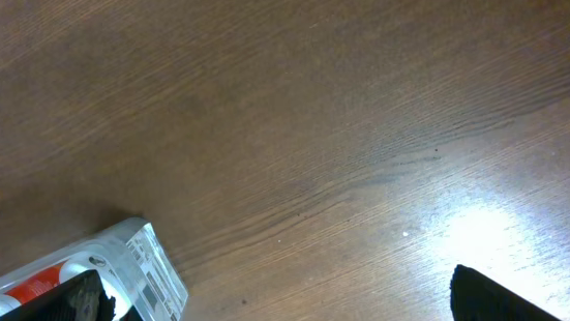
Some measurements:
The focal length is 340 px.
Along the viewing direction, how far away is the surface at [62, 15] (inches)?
It's roughly 12.1 in from the lens.

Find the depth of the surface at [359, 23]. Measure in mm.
It's roughly 319 mm from the lens.

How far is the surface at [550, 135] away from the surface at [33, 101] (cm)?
It comes to 51.4 cm.

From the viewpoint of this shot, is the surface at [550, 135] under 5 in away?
no

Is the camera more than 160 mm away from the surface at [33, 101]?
yes

